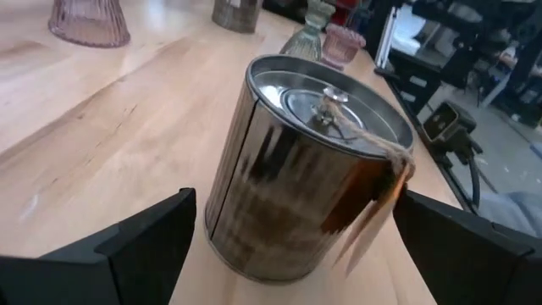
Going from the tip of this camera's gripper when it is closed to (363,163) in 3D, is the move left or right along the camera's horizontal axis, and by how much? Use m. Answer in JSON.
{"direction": "right", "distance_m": 0.020}

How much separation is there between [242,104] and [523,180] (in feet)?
11.073

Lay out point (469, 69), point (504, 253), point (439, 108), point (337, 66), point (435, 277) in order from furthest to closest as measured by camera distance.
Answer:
1. point (469, 69)
2. point (439, 108)
3. point (337, 66)
4. point (435, 277)
5. point (504, 253)

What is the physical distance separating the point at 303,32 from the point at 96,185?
0.331 meters

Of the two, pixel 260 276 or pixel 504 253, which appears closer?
pixel 504 253

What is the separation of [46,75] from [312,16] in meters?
0.298

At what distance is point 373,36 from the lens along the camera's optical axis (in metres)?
0.679

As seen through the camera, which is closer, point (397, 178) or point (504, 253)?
point (504, 253)

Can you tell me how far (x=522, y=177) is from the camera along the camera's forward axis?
255.2 cm

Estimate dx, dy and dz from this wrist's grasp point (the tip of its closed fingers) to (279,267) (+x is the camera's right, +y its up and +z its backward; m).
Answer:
(-0.007, -0.035, -0.023)

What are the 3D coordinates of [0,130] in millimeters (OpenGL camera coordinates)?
(-158, 15, -157)

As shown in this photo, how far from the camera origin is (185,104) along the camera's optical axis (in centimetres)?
24.1

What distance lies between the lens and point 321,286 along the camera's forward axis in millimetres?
151

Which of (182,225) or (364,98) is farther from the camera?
(364,98)

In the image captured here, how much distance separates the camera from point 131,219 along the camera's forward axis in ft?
0.249

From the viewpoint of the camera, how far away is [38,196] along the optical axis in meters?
0.136

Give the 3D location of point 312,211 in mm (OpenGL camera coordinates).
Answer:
(15, -22, -106)

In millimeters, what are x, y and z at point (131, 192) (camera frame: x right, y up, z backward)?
(-81, -21, -155)

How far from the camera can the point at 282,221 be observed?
111 millimetres

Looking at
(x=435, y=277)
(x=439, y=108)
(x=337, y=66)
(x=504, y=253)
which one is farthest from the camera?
(x=439, y=108)

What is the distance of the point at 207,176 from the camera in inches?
7.29

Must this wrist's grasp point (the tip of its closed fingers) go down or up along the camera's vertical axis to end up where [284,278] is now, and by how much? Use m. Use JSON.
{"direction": "down", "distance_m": 0.044}

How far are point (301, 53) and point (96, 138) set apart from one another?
0.952 feet

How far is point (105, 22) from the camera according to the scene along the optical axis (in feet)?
0.868

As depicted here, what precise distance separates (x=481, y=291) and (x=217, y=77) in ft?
0.940

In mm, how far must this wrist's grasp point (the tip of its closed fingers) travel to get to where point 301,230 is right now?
12

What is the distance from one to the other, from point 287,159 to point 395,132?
2.11 inches
